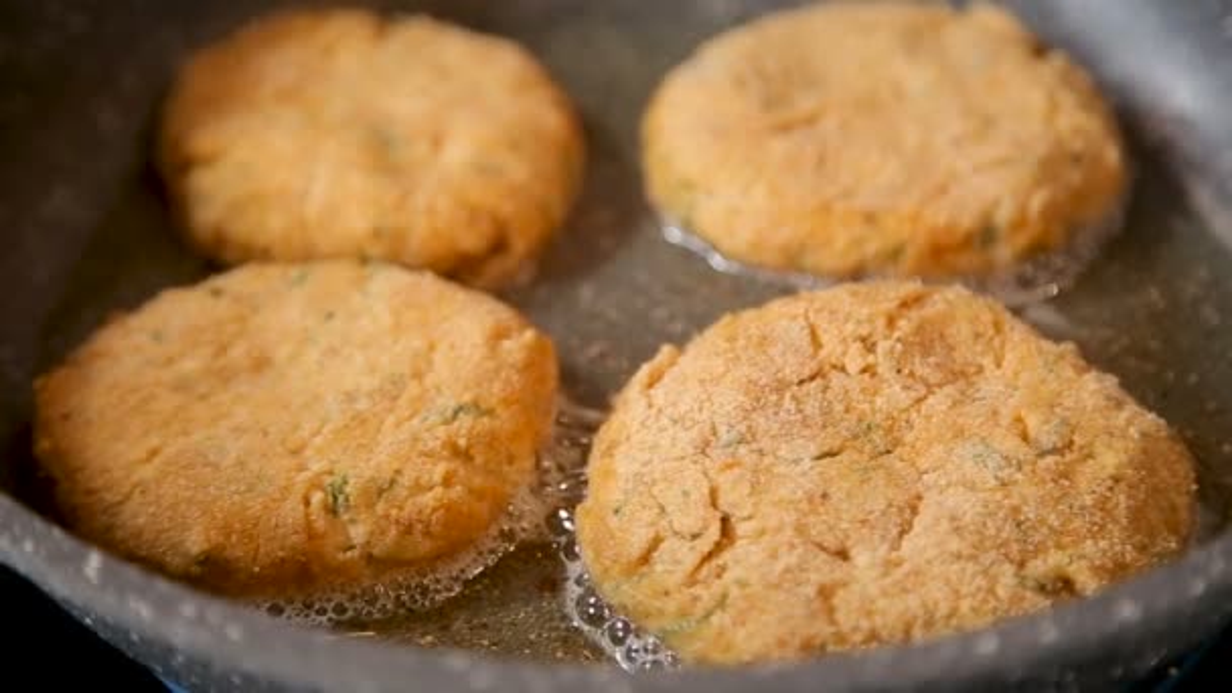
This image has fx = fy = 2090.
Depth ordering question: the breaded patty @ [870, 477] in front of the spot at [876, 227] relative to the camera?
Yep.
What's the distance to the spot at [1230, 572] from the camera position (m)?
0.239 m.
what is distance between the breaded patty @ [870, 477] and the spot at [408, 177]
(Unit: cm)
10.2 cm.
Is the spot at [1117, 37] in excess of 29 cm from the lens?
Yep.
